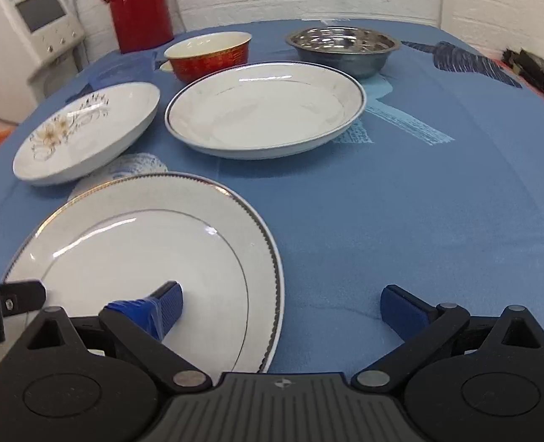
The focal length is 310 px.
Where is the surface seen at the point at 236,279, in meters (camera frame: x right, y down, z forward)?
(-0.018, 0.030, 0.158)

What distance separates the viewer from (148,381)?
0.177 ft

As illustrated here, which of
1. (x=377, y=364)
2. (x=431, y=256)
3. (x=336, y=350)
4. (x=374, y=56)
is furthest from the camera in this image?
(x=374, y=56)

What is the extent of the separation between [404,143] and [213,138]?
16.7 cm

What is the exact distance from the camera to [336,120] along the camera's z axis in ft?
0.852

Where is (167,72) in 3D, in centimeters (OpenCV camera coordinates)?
(-16.8, -23.3, 43.7)

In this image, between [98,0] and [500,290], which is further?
[98,0]

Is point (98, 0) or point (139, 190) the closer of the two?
point (139, 190)

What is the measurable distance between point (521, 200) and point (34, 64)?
85.2cm

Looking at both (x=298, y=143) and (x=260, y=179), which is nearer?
(x=298, y=143)

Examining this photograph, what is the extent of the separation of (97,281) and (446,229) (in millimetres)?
224

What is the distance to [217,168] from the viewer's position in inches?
9.60

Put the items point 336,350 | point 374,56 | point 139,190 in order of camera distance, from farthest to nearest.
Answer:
1. point 374,56
2. point 139,190
3. point 336,350

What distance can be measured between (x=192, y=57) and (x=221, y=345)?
297mm

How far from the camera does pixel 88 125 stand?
323 millimetres

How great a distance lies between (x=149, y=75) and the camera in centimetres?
37.6

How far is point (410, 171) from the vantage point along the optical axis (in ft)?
0.731

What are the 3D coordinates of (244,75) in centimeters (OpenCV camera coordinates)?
(-3.2, -16.1, 32.2)

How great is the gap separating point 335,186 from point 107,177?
19.8 cm

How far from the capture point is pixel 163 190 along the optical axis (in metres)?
0.195

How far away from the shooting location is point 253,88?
318 mm

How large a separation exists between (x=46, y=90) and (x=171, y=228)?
0.726 metres

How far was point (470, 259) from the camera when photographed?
0.538 feet
